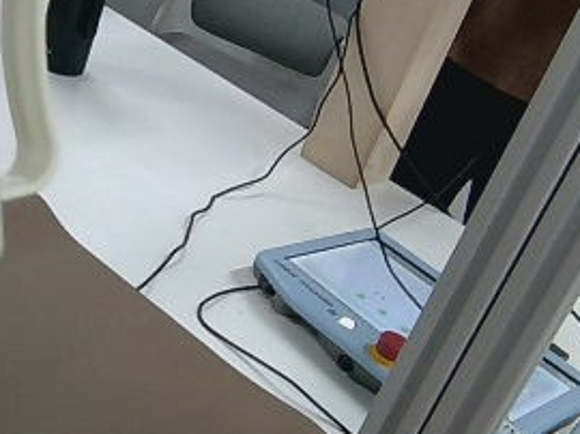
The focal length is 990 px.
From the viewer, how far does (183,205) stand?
1.093 metres

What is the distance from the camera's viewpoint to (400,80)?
1.247 meters

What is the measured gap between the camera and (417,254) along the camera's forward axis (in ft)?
3.887

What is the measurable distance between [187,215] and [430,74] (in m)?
0.403

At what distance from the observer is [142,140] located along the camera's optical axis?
1.200 meters

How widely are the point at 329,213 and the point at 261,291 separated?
24.2cm

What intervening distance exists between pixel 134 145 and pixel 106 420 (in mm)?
637

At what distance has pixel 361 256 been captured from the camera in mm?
1072

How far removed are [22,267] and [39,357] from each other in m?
0.097

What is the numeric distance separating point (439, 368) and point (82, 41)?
0.848 meters

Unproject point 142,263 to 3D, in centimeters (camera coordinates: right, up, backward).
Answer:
(-14.2, -4.5, -95.3)

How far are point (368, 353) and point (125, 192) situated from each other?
0.334 m

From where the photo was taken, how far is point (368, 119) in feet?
4.169

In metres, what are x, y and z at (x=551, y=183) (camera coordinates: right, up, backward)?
(0.127, 0.017, -0.508)

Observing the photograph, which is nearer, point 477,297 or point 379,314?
point 477,297

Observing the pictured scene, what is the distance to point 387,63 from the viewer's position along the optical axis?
4.105 feet

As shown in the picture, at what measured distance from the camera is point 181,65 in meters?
1.479

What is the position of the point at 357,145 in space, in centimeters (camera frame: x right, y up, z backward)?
(8.5, 9.2, -128.2)

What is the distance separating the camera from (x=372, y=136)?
4.172ft
